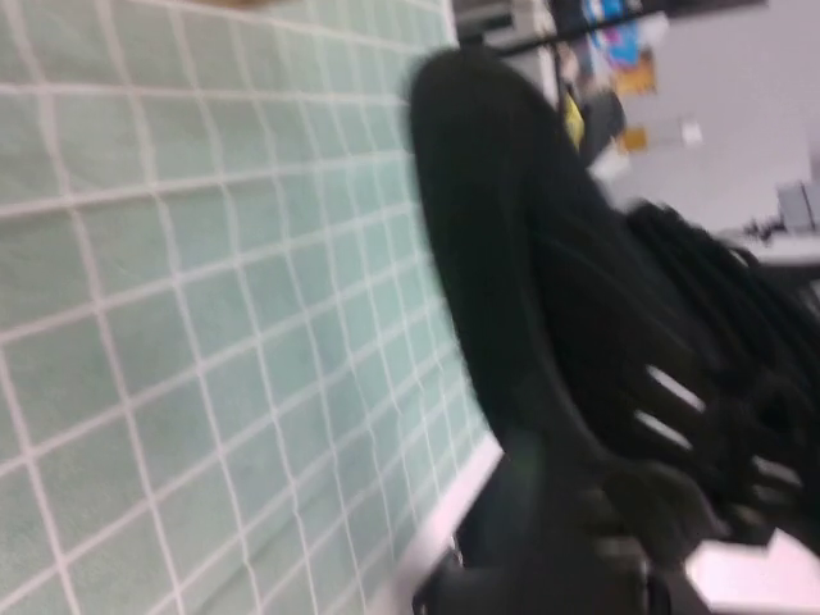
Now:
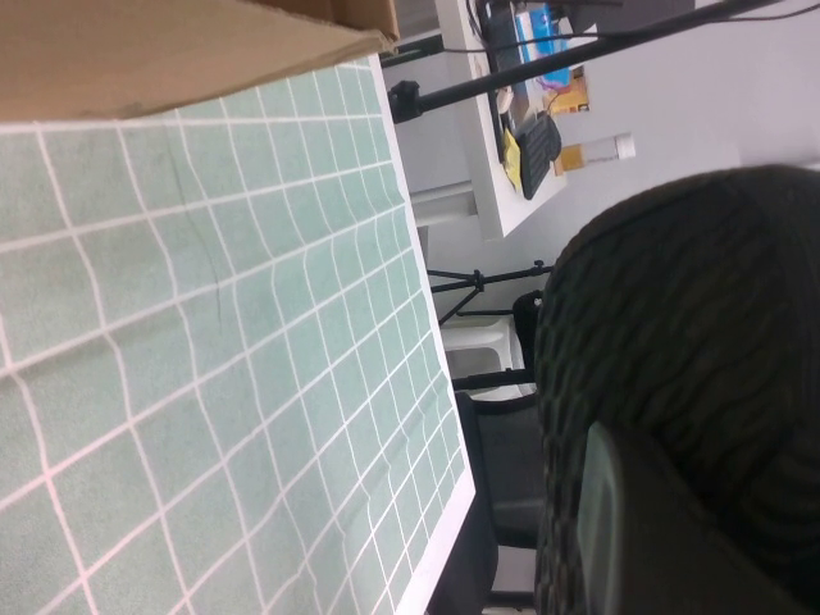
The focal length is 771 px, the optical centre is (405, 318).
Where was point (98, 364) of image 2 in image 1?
[212, 203]
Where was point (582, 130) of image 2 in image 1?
[647, 110]
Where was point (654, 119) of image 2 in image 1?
[721, 104]
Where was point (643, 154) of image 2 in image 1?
[710, 142]
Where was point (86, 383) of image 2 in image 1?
[203, 215]
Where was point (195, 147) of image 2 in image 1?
[291, 48]
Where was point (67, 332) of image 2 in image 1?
[191, 171]
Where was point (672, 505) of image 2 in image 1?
on the gripper
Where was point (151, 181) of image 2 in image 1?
[256, 67]
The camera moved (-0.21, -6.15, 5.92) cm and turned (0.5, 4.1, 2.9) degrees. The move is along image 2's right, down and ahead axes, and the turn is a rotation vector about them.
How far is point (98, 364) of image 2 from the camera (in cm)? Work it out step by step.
Match in image 1: (212, 203)
Lens distortion: small
With the camera's turn undone = (212, 203) rotated by (-0.5, -4.1, -2.9) degrees = (147, 219)
Disparity in y = 219 - 364 = -145 px
Pixels from centre = 219 - 318 = -99 px
Depth = (focal length · move down - pixels from centre · move ahead) / disparity = (771 · (-6.15) - (-99) · 5.92) / (-145) = (-4741.65 - (-586.08)) / (-145) = -4155.57 / (-145) = 28.7 cm
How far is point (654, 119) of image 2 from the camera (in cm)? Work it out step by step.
Match in image 1: (721, 104)
Lens distortion: small
With the camera's turn undone = (721, 104) rotated by (-0.5, -4.1, -2.9) degrees = (647, 103)
Disparity in y = 103 - 119 = -16 px
Pixels from centre = 103 - 318 = -215 px
Depth = (focal length · move down - pixels from centre · move ahead) / disparity = (771 · (-6.15) - (-215) · 5.92) / (-16) = (-4741.65 - (-1272.8)) / (-16) = -3468.85 / (-16) = 216.8 cm
